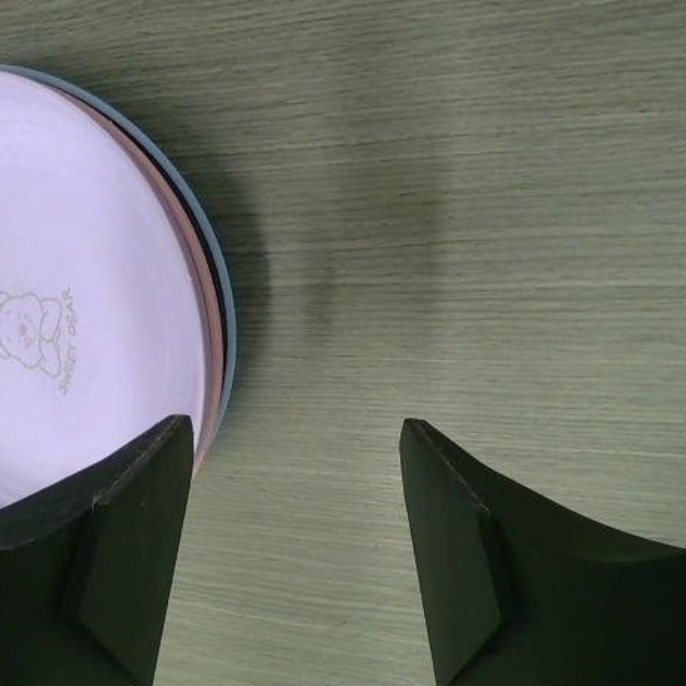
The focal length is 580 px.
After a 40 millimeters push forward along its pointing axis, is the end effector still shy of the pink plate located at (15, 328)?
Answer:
yes
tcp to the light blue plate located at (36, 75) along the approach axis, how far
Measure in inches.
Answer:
4.9 inches
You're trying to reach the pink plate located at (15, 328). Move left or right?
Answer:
left
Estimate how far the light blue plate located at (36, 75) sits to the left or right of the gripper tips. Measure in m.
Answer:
0.092 meters left
